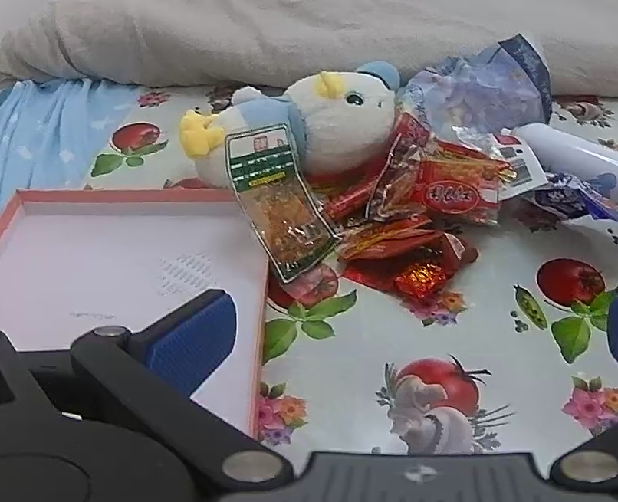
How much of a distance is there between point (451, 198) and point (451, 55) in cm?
30.0

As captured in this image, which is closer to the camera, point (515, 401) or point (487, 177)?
point (515, 401)

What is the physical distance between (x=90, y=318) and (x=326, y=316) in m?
0.223

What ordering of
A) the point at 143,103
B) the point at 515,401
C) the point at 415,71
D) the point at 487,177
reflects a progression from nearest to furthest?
the point at 515,401, the point at 487,177, the point at 415,71, the point at 143,103

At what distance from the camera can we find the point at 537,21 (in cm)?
78.8

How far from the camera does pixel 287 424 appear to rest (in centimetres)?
43.4

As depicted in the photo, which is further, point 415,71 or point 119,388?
point 415,71

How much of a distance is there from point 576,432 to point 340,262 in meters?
0.274

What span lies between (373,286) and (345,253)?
0.046 metres

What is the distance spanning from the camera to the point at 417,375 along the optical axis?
0.458 meters

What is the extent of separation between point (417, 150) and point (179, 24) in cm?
43.5

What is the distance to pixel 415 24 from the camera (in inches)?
32.11

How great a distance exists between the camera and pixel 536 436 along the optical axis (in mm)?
402

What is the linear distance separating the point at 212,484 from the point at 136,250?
1.800 ft

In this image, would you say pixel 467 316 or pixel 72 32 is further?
pixel 72 32

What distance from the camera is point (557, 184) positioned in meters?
0.530

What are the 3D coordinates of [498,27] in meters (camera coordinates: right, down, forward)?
(0.277, -0.333, 0.778)

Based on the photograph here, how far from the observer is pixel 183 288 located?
546 mm

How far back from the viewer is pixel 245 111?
612 mm

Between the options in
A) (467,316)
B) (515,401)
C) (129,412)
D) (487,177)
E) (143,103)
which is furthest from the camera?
(143,103)

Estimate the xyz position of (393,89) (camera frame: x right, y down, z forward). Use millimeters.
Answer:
(101, -197, 679)

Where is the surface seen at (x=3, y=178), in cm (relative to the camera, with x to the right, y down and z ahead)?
(-41.4, -7.8, 68.9)

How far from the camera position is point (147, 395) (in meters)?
0.082
